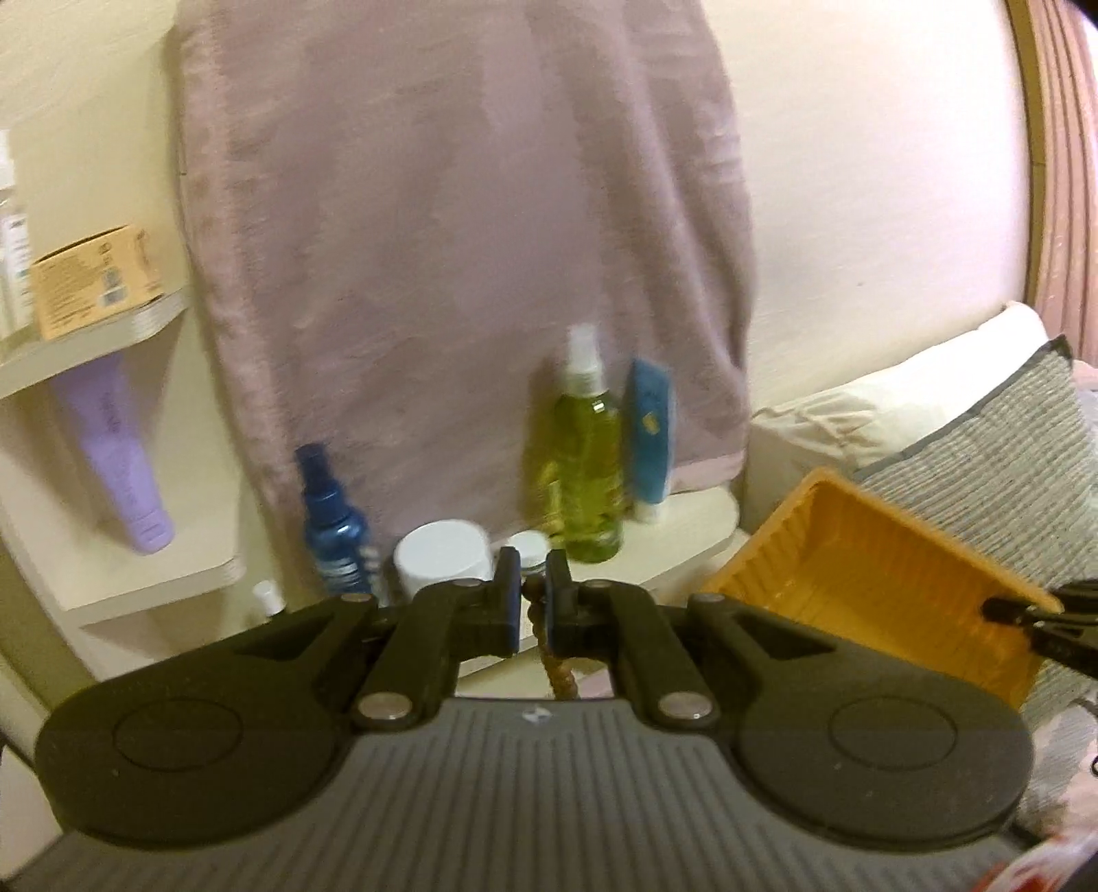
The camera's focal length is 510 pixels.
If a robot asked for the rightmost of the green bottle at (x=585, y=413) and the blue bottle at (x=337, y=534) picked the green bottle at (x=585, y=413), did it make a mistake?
no
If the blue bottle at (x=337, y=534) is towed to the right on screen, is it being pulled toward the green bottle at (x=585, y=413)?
yes
